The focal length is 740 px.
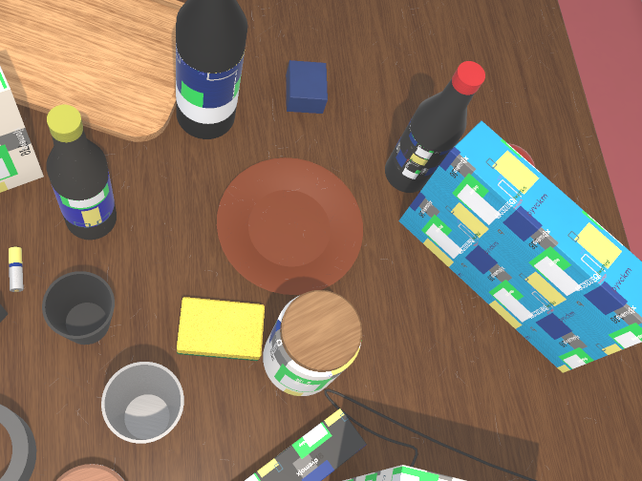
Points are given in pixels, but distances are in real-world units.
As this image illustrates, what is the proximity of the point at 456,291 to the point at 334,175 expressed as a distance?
0.692 ft

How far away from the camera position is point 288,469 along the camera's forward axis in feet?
2.561

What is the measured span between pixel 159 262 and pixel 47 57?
313 mm

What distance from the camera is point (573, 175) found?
40.29 inches

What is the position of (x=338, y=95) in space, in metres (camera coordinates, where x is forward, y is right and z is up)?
(1.001, 0.024, 0.196)

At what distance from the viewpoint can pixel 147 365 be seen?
72.0cm

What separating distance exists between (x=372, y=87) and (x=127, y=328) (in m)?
0.461

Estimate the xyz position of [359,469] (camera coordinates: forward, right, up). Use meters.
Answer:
(0.830, 0.043, -0.256)

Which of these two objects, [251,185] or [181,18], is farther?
[251,185]

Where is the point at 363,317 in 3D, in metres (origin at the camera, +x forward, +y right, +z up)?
(0.895, 0.051, -0.093)

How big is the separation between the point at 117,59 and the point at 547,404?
69.3 centimetres

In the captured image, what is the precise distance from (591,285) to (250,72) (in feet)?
1.684

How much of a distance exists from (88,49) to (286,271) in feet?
1.288

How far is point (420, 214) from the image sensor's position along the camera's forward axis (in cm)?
89.9

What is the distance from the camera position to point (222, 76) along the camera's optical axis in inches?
32.11

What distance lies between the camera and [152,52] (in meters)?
0.969

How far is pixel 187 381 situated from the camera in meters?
0.830

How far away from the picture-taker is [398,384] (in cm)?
87.3

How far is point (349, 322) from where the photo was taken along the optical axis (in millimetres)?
738
